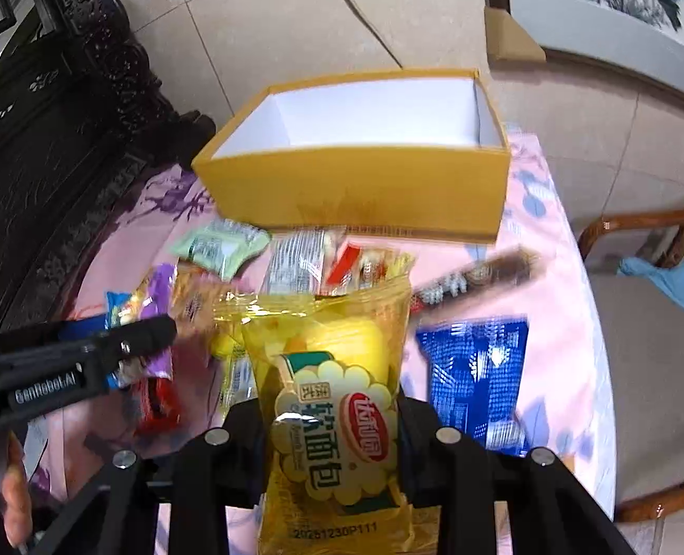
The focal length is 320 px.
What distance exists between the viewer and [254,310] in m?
0.108

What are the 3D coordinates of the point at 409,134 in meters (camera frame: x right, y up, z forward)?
(0.107, 0.226, 0.464)

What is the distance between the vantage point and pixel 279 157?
28.8 centimetres

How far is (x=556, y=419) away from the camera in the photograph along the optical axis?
20.0cm

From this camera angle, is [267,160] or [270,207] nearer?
[267,160]

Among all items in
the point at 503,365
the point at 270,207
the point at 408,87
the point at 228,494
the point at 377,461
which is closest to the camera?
the point at 228,494

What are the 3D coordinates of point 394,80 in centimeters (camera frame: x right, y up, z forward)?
(7.6, 28.1, 39.4)

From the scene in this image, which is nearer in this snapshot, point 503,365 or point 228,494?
point 228,494

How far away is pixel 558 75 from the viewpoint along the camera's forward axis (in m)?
0.374

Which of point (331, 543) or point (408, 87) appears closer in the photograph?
point (331, 543)

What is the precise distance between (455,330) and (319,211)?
0.610 ft

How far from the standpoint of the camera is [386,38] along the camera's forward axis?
406 millimetres

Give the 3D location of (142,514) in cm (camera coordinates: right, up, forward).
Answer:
(-4.6, -5.4, 4.8)

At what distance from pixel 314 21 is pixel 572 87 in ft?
1.470

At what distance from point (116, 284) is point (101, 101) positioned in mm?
368

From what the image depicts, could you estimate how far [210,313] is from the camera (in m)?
0.308

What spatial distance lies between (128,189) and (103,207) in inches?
2.49

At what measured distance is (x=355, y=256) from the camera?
32.4 cm

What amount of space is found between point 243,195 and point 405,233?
0.183 meters

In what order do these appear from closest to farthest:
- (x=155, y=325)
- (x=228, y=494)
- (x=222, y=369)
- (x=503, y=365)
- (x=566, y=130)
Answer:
1. (x=228, y=494)
2. (x=155, y=325)
3. (x=503, y=365)
4. (x=222, y=369)
5. (x=566, y=130)

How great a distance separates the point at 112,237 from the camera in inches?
19.18

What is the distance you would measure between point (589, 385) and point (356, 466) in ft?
0.818

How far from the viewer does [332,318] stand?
0.103 m
